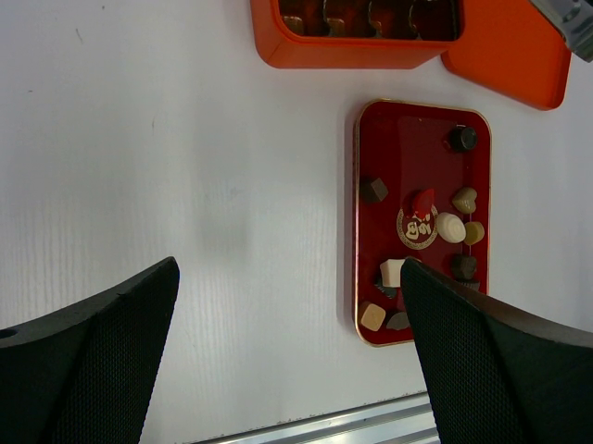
Which vertical rule-of-thirds line is the orange lid nearer to: left or right? right
Viewing the camera frame through a mirror by mistake, on which side of the gripper would the orange lid seem to be, left or right? left
